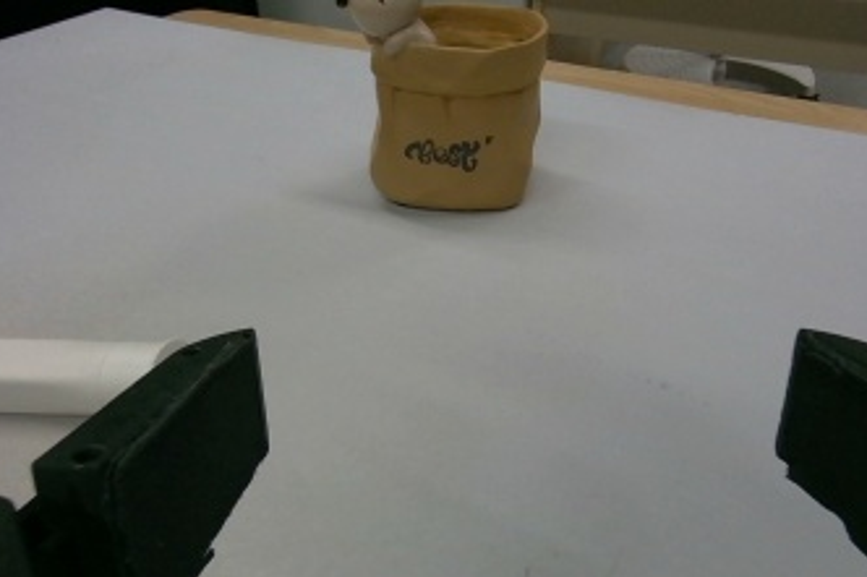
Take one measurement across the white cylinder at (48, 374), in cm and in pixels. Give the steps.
Physical size ≈ 2.4 cm
Edge pixels: (48, 414), (49, 341)
Apparent size = √((49 - 48)² + (414 - 341)²) = 73 px
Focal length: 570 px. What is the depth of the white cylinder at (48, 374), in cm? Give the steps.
Depth = focal length × physical size / apparent size = 570 × 2.4 / 73 = 18.7 cm
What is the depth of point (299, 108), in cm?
37.3
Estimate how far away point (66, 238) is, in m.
0.268
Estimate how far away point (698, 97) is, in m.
0.412
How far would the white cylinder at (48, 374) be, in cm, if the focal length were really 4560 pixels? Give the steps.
Depth = focal length × physical size / apparent size = 4560 × 2.4 / 73 = 149.9 cm
